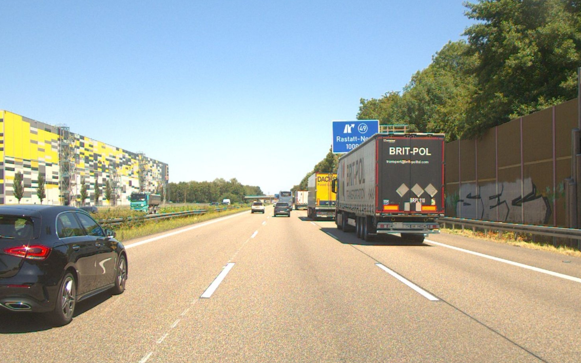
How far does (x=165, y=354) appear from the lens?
6.45m

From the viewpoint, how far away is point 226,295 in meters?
10.6

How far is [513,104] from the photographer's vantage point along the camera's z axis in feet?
124

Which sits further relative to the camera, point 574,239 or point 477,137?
point 477,137

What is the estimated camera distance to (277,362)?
616cm

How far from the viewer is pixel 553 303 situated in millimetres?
9975

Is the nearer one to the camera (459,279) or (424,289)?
(424,289)

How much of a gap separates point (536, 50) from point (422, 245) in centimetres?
1947

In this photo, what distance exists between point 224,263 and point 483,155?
28965 mm

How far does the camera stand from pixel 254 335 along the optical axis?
7.37 meters

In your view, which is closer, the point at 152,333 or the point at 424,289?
the point at 152,333

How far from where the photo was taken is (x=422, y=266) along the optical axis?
15.7 metres

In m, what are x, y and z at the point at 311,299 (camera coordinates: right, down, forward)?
(0.33, 1.80, 10.12)

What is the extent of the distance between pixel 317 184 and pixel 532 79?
1885 cm

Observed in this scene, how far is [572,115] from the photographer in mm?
28599

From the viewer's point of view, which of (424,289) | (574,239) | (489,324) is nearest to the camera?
(489,324)

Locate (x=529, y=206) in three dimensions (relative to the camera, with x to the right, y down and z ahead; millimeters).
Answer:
(12604, 1264, 33584)

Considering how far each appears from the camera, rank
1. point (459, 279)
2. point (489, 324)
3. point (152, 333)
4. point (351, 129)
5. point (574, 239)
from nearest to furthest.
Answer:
point (152, 333)
point (489, 324)
point (459, 279)
point (574, 239)
point (351, 129)

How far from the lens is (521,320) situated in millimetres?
8487

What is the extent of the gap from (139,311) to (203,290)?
232 centimetres

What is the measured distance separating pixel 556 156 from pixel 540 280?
19.1 metres

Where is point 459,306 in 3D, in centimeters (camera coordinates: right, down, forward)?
(255, 180, 956)

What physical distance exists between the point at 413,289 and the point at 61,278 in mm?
6431
